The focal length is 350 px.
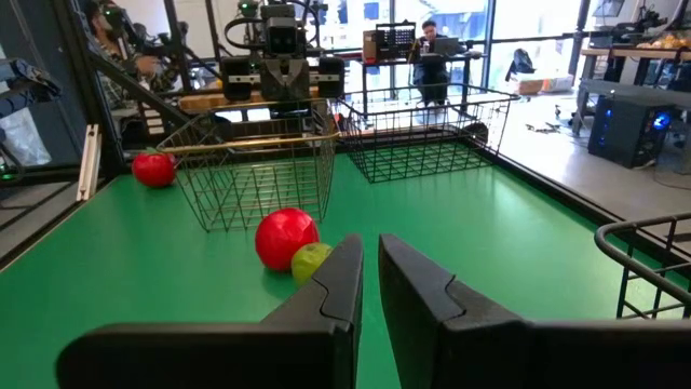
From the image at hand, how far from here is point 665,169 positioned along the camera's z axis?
2.795 metres

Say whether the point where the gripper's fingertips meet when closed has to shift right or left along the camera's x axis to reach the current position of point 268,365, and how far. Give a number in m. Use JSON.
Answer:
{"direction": "left", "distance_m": 0.018}

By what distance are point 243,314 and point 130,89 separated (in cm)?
59.4

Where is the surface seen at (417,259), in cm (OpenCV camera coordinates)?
(1.7, 1.6, 8.4)

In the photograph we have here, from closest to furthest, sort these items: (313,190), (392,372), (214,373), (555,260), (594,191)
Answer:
(214,373) < (392,372) < (555,260) < (313,190) < (594,191)

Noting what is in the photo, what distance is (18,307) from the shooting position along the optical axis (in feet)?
1.232

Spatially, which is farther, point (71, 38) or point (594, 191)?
point (594, 191)

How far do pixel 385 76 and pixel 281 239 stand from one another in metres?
3.403

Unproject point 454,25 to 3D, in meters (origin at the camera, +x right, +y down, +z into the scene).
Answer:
(1.176, -1.835, 3.760)

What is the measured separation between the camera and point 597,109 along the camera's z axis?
3.165 metres

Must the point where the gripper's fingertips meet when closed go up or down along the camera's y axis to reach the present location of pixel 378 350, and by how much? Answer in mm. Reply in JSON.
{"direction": "down", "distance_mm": 113}

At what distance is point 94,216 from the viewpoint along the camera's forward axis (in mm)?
567

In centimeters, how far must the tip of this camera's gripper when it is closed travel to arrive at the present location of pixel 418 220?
38.8

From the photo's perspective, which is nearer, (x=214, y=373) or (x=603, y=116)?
(x=214, y=373)

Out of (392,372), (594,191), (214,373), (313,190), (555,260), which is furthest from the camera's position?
(594,191)

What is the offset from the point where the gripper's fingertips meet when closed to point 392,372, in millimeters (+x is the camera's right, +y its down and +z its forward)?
(27, 122, 166)

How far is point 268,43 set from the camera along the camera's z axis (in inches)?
20.18

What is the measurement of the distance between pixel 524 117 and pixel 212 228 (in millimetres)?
4168

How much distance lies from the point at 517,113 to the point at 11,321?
439.4 centimetres

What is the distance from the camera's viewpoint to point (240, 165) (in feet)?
2.372

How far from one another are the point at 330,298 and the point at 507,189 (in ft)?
1.811

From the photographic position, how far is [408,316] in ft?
0.246

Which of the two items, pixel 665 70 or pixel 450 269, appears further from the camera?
pixel 665 70

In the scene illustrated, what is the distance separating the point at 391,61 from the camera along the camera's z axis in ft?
11.116

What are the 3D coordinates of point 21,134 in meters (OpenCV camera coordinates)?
(-2.368, -0.440, 2.520)

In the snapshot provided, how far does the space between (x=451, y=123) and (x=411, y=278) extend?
785 millimetres

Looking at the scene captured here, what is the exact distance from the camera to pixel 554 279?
1.167 ft
